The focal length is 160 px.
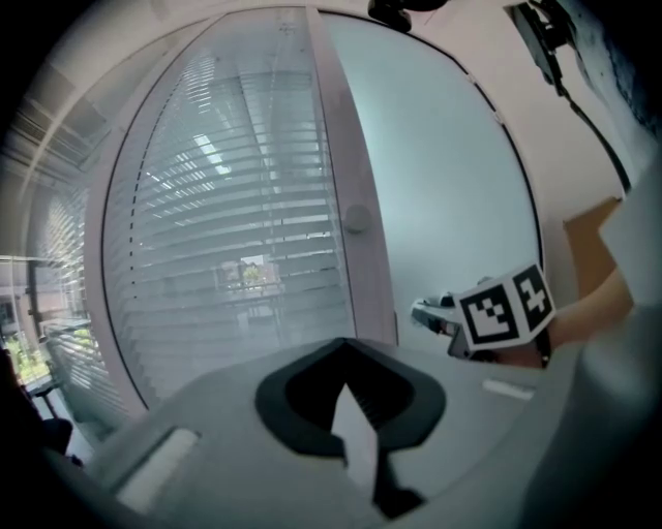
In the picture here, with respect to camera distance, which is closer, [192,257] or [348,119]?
[192,257]

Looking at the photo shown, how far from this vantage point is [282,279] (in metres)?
0.169

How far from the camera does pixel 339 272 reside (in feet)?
0.595

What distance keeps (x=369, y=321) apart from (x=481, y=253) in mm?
286

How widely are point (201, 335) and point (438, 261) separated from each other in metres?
0.366

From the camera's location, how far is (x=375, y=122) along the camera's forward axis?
0.228 meters

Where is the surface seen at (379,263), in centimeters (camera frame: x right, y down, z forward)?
(5.1, 0.3, 18.3)

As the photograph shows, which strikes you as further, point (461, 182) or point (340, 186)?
point (461, 182)

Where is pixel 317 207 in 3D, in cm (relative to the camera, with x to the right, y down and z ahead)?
(-2.3, -6.5, 17.8)

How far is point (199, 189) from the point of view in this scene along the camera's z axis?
0.146m

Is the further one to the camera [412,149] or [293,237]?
[412,149]

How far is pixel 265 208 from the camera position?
0.543 feet

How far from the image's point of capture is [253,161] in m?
0.162

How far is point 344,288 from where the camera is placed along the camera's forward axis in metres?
0.182

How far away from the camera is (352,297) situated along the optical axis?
17.5 centimetres

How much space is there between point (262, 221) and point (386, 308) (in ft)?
0.589

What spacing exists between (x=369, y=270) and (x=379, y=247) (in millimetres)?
30

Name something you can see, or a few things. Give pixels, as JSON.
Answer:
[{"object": "window", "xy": [19, 352]}]
